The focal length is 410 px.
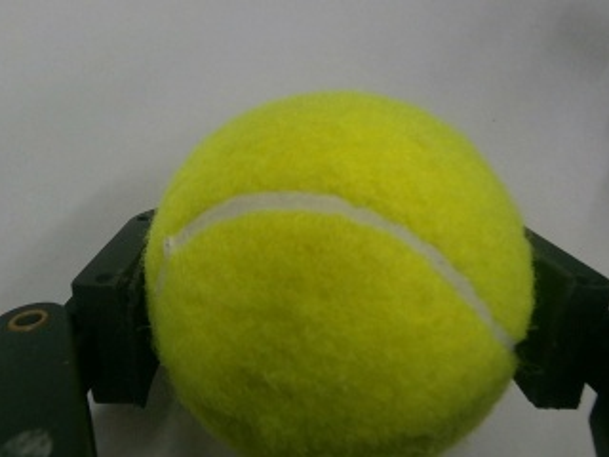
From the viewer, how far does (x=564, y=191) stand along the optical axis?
0.512 feet

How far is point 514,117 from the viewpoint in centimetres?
16.8

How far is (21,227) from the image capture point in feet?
0.332

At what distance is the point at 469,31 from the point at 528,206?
87 mm

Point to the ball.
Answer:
(341, 277)

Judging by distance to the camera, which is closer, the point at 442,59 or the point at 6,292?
the point at 6,292

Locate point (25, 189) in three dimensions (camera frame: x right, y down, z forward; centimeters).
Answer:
(-7.5, -1.1, 10.6)

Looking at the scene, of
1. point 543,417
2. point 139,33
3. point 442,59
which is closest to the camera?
point 543,417

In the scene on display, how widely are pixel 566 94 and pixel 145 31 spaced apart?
171mm

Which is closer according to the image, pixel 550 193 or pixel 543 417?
pixel 543 417

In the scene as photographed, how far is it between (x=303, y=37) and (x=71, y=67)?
8.3 cm

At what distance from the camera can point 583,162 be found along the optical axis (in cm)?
16.6

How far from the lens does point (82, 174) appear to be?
0.367 feet

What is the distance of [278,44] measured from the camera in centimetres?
15.3

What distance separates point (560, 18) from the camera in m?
0.205

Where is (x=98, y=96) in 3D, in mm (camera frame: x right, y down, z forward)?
(-65, -41, 124)

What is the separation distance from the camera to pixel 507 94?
172mm

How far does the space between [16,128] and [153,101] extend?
4.0 centimetres
